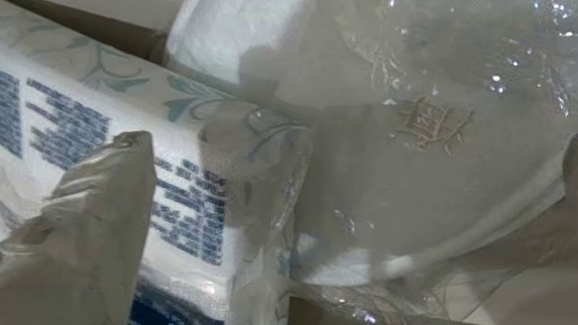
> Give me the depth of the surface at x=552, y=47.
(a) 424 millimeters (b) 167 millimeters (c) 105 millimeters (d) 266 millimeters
(b) 167 millimeters
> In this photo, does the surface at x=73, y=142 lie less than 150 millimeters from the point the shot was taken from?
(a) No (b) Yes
(a) No
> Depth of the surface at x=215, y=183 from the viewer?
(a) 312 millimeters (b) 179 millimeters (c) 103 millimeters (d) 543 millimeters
(b) 179 millimeters
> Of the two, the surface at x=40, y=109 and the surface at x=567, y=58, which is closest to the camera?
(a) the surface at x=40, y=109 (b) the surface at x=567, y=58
(b) the surface at x=567, y=58
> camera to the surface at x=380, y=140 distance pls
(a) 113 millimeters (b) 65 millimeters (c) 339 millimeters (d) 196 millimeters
(d) 196 millimeters
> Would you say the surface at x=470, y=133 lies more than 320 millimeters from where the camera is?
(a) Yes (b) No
(b) No
